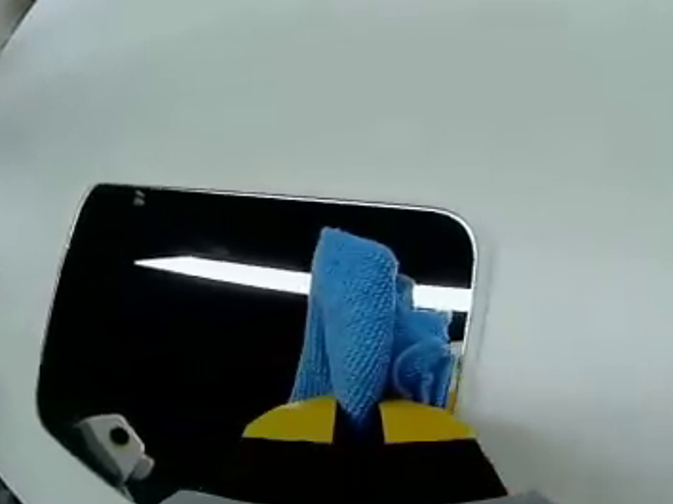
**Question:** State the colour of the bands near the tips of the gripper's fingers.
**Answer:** The bands near the fingertips are yellow.

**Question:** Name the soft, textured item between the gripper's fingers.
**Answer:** A cloth

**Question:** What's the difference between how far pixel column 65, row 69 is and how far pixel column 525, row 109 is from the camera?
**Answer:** approximately 5.6 in

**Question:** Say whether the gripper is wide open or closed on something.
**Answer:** Closed on something

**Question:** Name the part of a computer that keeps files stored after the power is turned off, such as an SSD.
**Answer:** The storage drive

